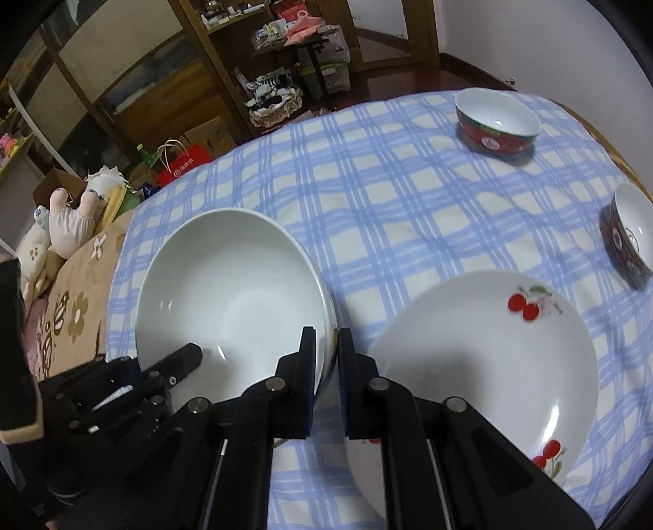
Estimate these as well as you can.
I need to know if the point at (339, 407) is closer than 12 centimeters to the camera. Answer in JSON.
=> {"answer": false}
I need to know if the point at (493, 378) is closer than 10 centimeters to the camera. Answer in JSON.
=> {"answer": false}
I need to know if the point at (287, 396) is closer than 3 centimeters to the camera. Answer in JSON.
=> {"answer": false}
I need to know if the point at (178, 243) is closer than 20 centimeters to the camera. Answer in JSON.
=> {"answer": true}
